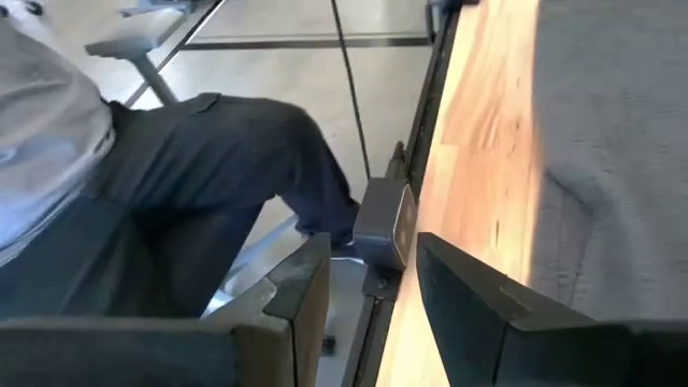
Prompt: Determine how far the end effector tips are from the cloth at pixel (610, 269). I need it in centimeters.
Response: About 18.3 cm from the cloth at pixel (610, 269).

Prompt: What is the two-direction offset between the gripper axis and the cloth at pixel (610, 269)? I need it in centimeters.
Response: Shift 15.1 cm right and 6.0 cm down.

